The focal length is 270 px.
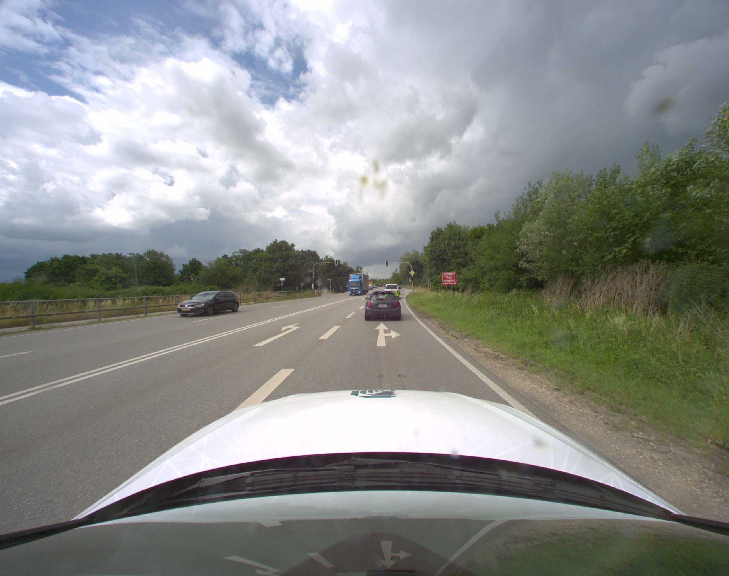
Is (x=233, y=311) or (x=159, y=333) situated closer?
(x=159, y=333)

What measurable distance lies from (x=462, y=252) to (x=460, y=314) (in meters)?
28.3

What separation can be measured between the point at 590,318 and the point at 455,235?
34720 mm

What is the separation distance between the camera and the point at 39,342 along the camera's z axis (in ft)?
27.4

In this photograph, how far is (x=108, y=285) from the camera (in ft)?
155

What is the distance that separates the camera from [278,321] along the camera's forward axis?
12.7 metres

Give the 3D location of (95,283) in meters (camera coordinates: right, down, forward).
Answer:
(-47.76, -0.55, 47.50)

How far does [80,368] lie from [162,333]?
4.60 m

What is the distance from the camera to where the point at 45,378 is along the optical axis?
4.86m

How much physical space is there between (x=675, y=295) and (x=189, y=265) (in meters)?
93.3

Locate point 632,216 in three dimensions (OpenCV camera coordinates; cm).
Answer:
(898, -237, 934)

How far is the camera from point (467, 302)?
16.3 meters

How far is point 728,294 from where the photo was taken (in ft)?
21.8

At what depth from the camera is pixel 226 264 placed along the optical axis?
135 ft

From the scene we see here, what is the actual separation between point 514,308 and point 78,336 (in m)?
15.8

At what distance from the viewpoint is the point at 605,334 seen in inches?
236

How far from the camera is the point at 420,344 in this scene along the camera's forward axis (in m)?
7.29

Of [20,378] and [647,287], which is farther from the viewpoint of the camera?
[647,287]

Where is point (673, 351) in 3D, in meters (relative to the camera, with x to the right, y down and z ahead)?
(5.40, 1.13, 4.85)

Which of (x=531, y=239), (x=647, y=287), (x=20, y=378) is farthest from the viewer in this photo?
(x=531, y=239)

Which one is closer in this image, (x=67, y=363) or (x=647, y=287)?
(x=67, y=363)

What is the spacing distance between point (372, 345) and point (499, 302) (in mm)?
8462

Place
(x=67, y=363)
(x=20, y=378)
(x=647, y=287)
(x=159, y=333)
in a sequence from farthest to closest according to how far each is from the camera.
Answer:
(x=159, y=333) → (x=647, y=287) → (x=67, y=363) → (x=20, y=378)
